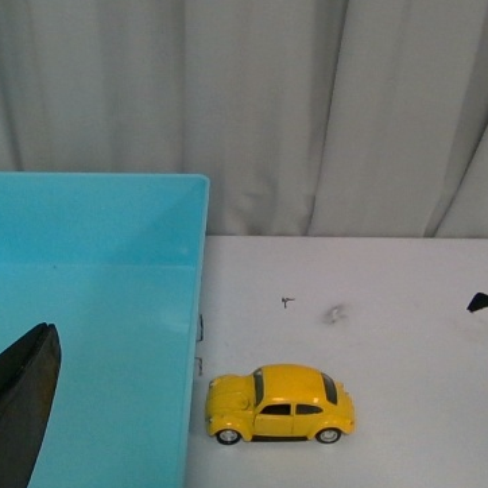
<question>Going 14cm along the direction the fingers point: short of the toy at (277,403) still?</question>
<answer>yes</answer>
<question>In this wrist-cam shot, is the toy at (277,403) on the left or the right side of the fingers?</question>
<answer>To reach the toy at (277,403), the hand has to go right.</answer>
